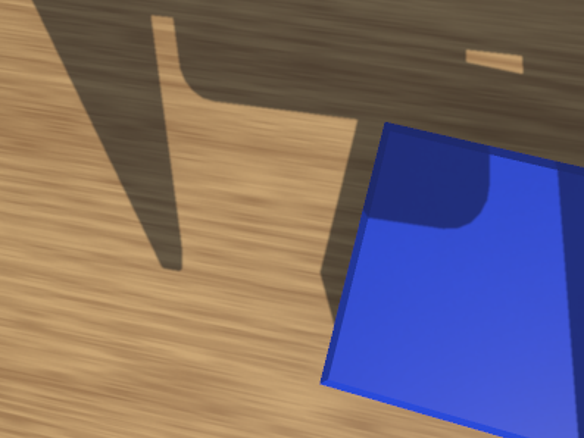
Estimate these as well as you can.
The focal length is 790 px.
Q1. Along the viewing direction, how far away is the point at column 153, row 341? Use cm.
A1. 16.1 centimetres.

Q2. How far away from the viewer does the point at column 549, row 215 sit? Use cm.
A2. 12.0 centimetres.

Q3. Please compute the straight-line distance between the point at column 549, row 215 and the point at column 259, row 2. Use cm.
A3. 7.2 centimetres.

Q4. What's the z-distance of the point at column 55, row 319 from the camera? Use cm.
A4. 16.7 centimetres.

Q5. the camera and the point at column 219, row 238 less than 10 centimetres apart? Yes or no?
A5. No.

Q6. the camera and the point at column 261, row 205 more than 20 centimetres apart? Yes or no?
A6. No.

